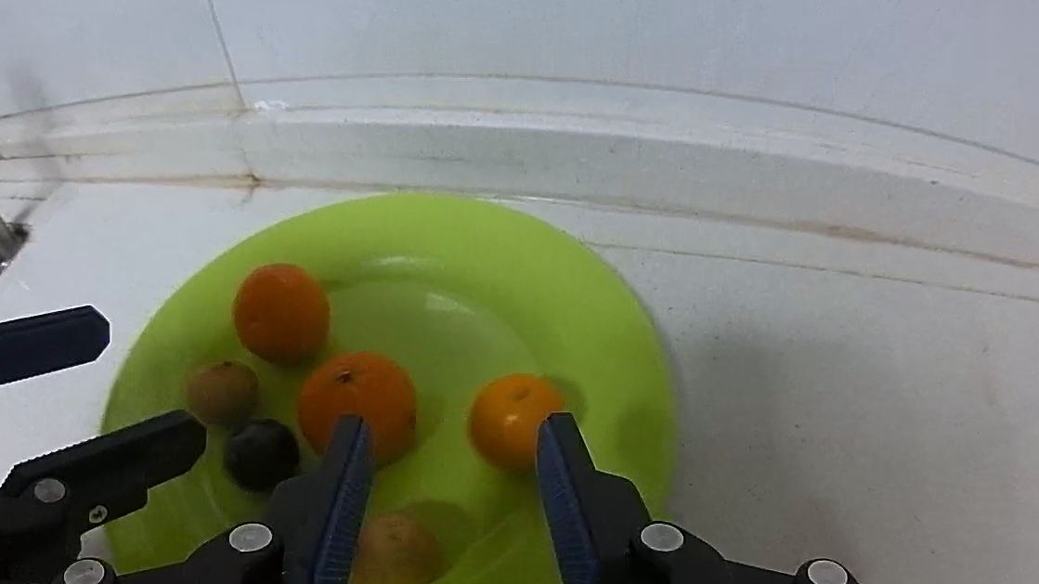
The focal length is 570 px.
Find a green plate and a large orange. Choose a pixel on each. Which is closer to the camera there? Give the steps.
Green plate: pixel (469, 292), depth ≈ 23.9 cm
Large orange: pixel (283, 313), depth ≈ 20.7 cm
Compare the depths: 20.7 < 23.9
Answer: large orange
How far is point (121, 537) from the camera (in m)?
0.161
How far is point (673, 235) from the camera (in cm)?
26.4
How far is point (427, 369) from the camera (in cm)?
21.9
